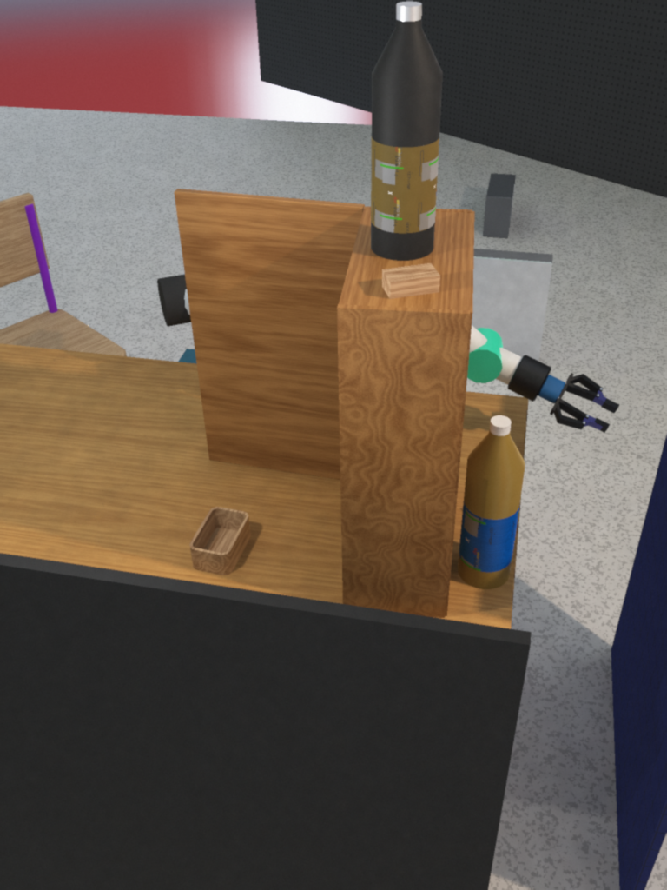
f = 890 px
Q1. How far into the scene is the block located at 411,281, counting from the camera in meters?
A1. 1.13 m

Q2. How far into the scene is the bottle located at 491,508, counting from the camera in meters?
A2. 1.37 m

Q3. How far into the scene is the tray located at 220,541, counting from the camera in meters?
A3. 1.58 m

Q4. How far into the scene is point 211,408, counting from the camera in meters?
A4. 1.69 m

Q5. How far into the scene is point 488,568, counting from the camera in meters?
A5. 1.45 m

